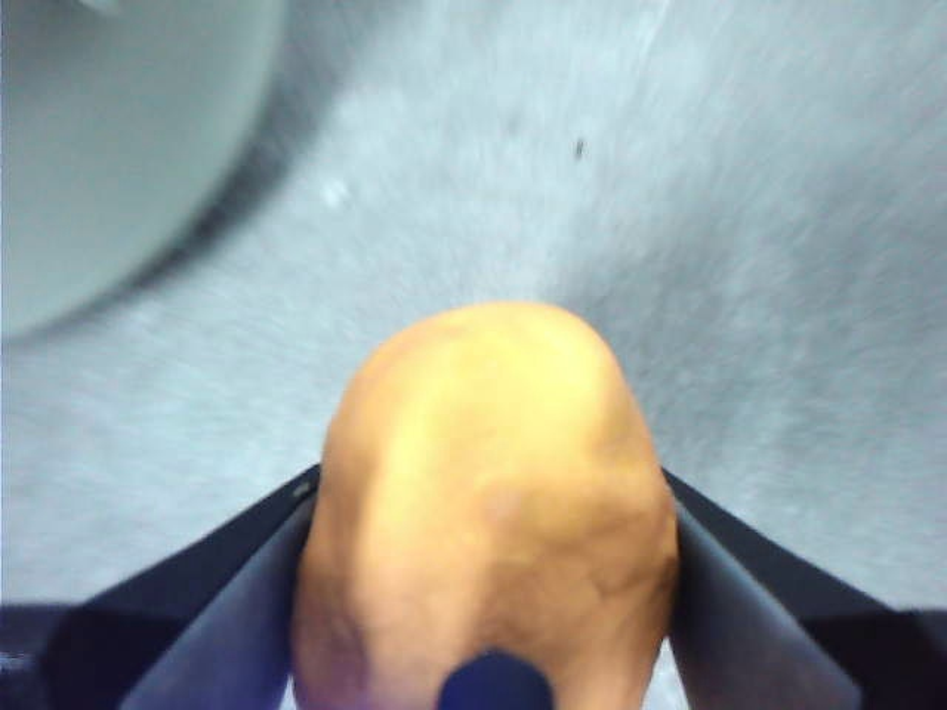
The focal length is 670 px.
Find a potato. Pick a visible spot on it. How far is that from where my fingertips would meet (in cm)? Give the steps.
Where the fingertips would meet: pixel (484, 481), depth: about 13.4 cm
Potato: pixel (489, 505), depth: about 8.4 cm
Ahead = object depth - fingertip depth = 8.4 - 13.4 = -5.0 cm
Right of the fingertips: about 0.1 cm
Down from the fingertips: about -0.7 cm
Distance = sqrt(ahead^2 + right^2 + down^2) = sqrt((-5.0)^2 + 0.1^2 + (-0.7)^2) = 5.0 cm
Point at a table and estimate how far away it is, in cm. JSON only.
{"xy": [739, 224], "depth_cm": 22.6}
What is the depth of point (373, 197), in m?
0.238
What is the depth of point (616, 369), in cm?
10.3
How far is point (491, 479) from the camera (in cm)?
8.6
